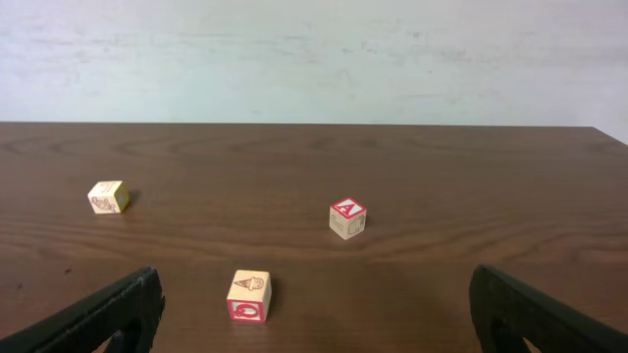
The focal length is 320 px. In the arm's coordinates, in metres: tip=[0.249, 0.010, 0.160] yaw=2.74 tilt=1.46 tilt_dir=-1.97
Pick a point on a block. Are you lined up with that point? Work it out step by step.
Block: pixel (347, 218)
Going straight down, the gripper lands: below the picture
Error right in the picture ≈ 0.035 m
Error up in the picture ≈ 0.205 m
Picture right, in the arm's axes = (cos(yaw), sin(yaw)) = (cos(2.74), sin(2.74)) = (-0.920, 0.391)
Picture up, in the arm's axes = (-sin(yaw), cos(yaw)) = (-0.391, -0.920)
Move = error right × picture right + error up × picture up = 0.035 × (-0.920, 0.391) + 0.205 × (-0.391, -0.920) = (-0.112, -0.175) m
Goal = tip + move = (0.249, 0.010) + (-0.112, -0.175) = (0.137, -0.165) m
Distance to move = √((-0.112)² + (-0.175)²) = 0.208 m
Lined up (within 0.02 m)? 0.208 ≥ 0.02, so no
